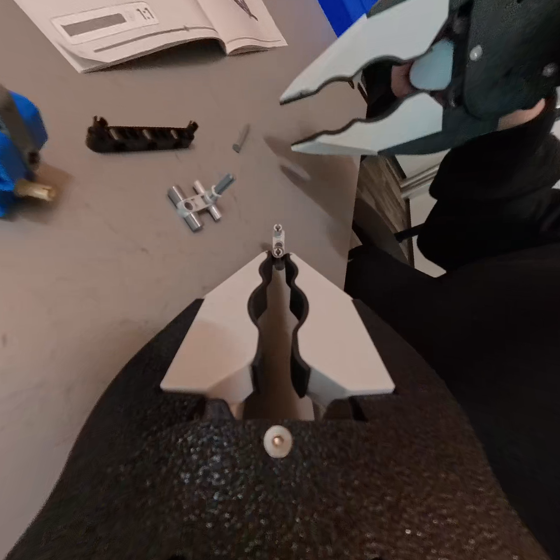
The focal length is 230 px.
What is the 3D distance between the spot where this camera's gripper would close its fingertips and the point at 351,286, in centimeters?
13.0

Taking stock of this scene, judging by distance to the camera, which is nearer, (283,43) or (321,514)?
(321,514)

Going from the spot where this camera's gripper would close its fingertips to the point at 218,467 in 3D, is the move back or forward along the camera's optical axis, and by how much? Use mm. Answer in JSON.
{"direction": "back", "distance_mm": 107}

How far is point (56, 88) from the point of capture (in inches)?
4.09

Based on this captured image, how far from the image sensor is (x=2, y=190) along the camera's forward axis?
0.08 m

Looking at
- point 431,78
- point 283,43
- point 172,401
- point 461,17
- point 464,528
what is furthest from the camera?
point 283,43

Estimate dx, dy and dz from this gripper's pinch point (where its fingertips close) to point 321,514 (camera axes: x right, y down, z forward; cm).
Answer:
(0.7, 5.5, -11.2)

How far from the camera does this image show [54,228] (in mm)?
92

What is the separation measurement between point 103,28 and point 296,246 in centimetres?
16.3

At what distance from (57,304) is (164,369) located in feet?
0.18

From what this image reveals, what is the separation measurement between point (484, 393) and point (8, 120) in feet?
0.84

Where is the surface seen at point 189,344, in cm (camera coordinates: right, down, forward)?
(-3.0, 2.1, 7.7)

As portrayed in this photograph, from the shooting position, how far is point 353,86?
0.43 metres

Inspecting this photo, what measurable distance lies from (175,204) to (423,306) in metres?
0.22

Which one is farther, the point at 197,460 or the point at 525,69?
the point at 525,69

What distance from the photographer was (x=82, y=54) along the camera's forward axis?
111 millimetres

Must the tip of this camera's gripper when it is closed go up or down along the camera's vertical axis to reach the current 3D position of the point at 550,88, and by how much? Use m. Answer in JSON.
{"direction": "up", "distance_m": 0.096}

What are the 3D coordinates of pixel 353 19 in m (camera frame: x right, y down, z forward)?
(0.143, -0.504, 0.455)

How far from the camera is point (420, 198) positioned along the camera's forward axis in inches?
138.30

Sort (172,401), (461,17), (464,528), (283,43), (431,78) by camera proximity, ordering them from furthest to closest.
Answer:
(283,43)
(431,78)
(461,17)
(172,401)
(464,528)

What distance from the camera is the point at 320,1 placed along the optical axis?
1.504ft

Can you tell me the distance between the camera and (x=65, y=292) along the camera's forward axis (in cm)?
8.9

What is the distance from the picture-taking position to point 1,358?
7.5 cm

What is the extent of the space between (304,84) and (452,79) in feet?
0.31

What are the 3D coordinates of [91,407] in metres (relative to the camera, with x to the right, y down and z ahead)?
(-0.069, 0.047, 0.086)

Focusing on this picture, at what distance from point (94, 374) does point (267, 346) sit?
0.285 ft
